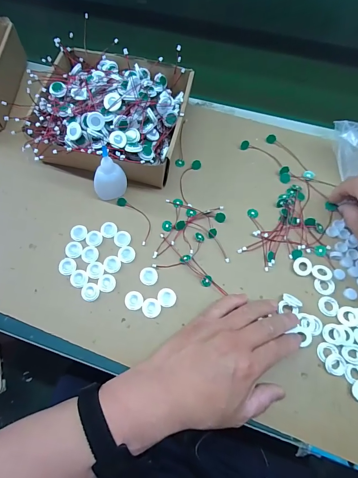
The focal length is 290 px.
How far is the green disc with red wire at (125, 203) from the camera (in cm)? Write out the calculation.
Edges: (117, 199), (145, 244)
Actual span ≈ 7.6 cm
Span in the image = sqrt((145 - 117)^2 + (244 - 199)^2) = 53 px
Distance = focal length * actual span / span in the image = 290 * 7.6 / 53 = 41.6 cm
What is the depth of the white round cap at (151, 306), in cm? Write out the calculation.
Edges: (151, 297), (151, 318)
Actual span ≈ 2.5 cm
Span in the image = 318 - 297 = 21 px
Distance = focal length * actual span / span in the image = 290 * 2.5 / 21 = 34.5 cm
